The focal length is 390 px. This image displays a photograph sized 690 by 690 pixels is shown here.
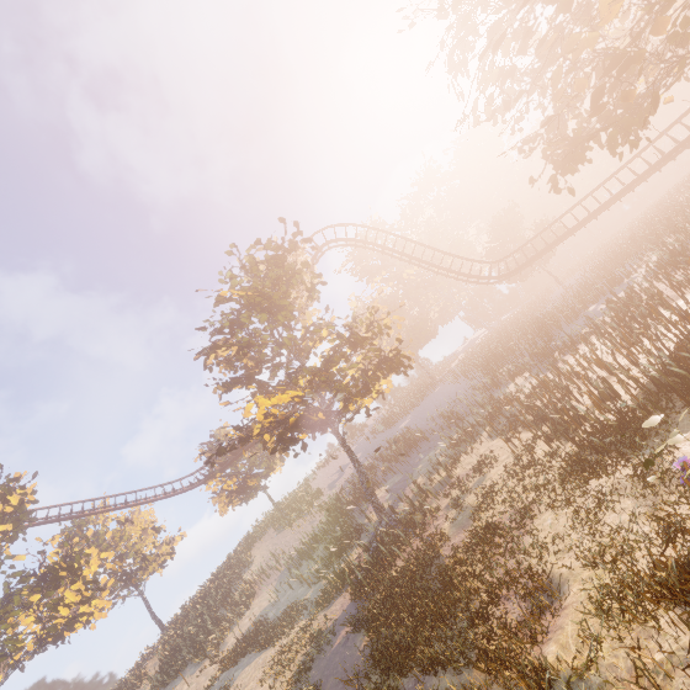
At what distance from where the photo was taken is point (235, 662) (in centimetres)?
2071

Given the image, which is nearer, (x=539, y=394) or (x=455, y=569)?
(x=455, y=569)

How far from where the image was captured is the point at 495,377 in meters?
28.0

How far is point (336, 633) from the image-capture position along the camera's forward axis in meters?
14.7

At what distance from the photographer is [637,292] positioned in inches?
870

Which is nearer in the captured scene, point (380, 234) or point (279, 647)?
point (279, 647)

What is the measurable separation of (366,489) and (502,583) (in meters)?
11.3

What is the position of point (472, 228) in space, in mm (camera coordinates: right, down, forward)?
(18599, -17034, 58486)

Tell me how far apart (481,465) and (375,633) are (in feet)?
30.8

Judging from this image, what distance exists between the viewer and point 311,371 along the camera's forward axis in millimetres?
16906

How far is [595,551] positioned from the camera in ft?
29.5

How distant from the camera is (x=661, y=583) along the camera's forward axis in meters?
6.47

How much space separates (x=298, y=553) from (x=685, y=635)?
2607 centimetres

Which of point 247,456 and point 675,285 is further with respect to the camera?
point 247,456

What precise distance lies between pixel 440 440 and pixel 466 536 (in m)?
14.3

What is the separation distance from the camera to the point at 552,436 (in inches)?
587

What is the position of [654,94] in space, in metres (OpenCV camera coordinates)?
(9.64, -7.81, 12.65)

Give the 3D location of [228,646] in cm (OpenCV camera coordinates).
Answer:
(-695, 1793, 2295)

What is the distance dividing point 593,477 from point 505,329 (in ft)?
123

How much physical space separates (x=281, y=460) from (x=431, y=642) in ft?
113

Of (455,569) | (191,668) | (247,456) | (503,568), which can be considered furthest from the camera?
(247,456)

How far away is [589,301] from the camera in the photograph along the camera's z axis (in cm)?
2885

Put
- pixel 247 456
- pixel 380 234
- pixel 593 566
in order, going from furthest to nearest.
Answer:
pixel 380 234, pixel 247 456, pixel 593 566
